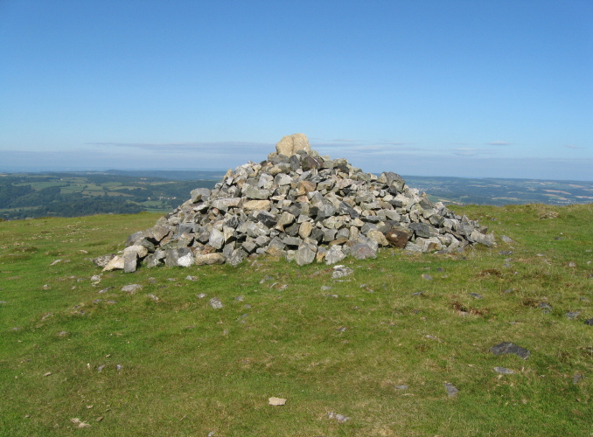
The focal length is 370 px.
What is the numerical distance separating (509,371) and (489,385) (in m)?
0.90

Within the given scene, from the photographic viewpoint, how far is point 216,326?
1482cm

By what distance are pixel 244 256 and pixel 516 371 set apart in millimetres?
15770

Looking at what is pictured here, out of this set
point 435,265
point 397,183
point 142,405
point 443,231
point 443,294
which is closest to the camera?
point 142,405

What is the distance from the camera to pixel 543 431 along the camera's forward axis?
26.0 feet

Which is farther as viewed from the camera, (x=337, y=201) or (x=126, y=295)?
(x=337, y=201)

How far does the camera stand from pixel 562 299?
14.1 meters

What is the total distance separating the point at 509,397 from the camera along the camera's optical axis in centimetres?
922

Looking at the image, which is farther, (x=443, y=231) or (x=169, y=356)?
(x=443, y=231)

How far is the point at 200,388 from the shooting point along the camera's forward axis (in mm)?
10625

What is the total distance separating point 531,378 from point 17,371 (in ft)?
50.4

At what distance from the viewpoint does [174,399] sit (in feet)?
33.2

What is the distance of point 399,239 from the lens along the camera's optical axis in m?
23.3

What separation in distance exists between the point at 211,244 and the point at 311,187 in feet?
27.7

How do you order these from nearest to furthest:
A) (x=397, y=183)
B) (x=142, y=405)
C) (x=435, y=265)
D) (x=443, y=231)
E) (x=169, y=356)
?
(x=142, y=405)
(x=169, y=356)
(x=435, y=265)
(x=443, y=231)
(x=397, y=183)

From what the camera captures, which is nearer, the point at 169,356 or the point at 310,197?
the point at 169,356

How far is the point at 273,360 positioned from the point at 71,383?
6.16m

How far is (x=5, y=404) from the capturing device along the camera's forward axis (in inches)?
396

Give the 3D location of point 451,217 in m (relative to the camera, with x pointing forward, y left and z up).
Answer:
(28.12, -11.85, 0.10)

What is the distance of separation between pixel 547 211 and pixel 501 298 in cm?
2983

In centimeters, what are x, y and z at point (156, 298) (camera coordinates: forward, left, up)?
(1755, 664, -381)

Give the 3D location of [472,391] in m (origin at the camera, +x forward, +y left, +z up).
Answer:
(9.65, -4.61, -4.52)

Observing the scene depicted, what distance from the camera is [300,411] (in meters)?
9.24
